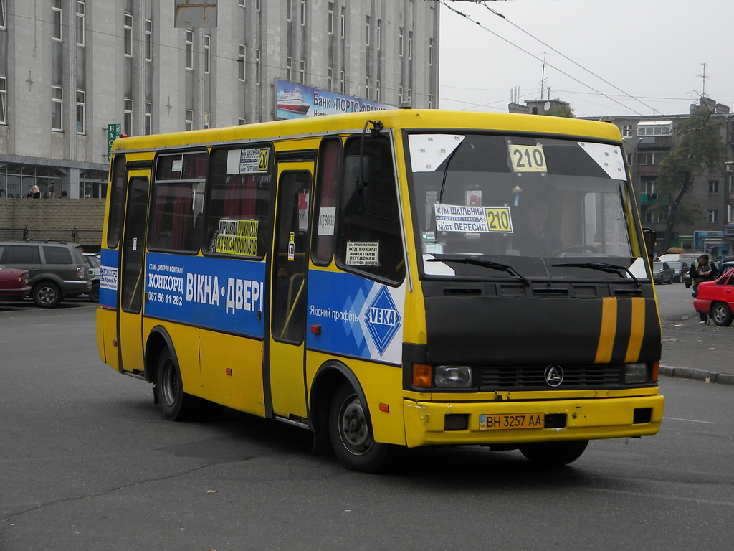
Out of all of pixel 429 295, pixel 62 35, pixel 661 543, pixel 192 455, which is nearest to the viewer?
pixel 661 543

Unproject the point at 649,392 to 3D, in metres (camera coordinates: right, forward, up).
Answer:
(1.99, 7.70, -0.82)

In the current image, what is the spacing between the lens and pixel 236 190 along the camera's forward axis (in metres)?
9.66

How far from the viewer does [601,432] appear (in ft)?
24.4

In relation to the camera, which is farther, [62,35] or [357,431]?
[62,35]

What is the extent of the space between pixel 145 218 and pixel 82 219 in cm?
3278

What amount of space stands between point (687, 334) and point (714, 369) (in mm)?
7758

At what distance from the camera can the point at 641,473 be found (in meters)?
8.16

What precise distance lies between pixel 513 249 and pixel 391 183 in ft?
3.11

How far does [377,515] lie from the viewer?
21.5ft

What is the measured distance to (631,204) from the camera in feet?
26.6

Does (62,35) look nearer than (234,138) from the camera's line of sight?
No

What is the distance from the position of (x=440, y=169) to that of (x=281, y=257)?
188 centimetres

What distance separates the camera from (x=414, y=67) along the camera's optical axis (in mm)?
76312

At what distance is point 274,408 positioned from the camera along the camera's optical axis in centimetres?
885

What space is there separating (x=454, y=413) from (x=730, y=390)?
916cm

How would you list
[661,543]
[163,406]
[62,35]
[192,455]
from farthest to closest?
1. [62,35]
2. [163,406]
3. [192,455]
4. [661,543]

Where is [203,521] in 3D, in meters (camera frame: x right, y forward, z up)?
(-0.96, 6.43, -1.44)

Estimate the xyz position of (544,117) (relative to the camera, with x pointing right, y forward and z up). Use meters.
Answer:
(1.29, 7.95, 1.15)

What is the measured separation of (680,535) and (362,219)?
10.0 feet

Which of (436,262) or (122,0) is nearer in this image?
(436,262)

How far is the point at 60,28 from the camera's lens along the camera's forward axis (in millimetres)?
48969

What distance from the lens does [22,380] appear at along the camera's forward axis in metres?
13.6
